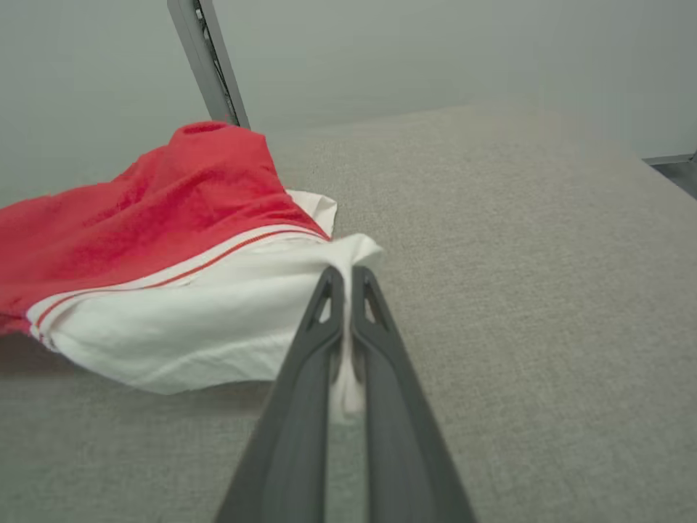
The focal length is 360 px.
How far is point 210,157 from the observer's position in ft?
0.685

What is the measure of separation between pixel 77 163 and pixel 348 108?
0.524 metres

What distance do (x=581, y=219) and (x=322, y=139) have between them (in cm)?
24.1

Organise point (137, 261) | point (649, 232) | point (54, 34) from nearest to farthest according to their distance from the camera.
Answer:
point (137, 261), point (649, 232), point (54, 34)

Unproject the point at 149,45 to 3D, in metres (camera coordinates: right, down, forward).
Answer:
(-0.315, -0.342, 0.547)

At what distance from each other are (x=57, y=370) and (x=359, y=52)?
591 mm

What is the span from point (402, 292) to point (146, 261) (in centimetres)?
14.6

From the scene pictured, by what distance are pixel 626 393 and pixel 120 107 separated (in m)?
0.763

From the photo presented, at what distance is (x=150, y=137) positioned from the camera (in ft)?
2.120

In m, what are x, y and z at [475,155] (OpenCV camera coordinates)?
(0.110, -0.093, 0.307)

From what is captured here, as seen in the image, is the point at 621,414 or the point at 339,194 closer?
the point at 621,414

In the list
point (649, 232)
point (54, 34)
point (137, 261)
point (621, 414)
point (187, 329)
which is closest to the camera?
point (187, 329)

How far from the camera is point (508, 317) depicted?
0.193 meters

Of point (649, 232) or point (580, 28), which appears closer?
point (649, 232)

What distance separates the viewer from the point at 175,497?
0.150 meters

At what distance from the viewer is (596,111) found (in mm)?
675

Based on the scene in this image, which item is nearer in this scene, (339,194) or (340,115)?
(339,194)

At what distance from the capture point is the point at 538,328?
18.7cm

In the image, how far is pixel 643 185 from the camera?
26.5 cm

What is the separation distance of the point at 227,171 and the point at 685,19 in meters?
0.839

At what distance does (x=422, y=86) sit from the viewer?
0.626m

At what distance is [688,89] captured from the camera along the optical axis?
655 millimetres

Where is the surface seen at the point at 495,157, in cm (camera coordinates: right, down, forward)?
(12.7, -9.0, 30.3)
